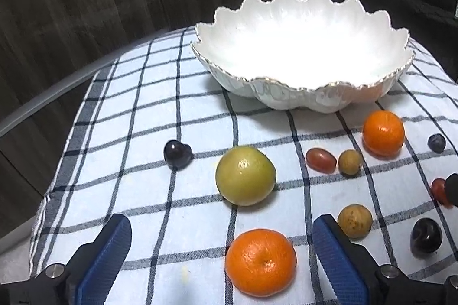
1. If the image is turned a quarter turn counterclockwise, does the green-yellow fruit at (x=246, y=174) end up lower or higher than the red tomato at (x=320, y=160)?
Lower
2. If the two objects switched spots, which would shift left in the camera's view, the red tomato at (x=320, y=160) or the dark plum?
The red tomato
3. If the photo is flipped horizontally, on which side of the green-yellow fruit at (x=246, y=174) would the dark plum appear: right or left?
Right
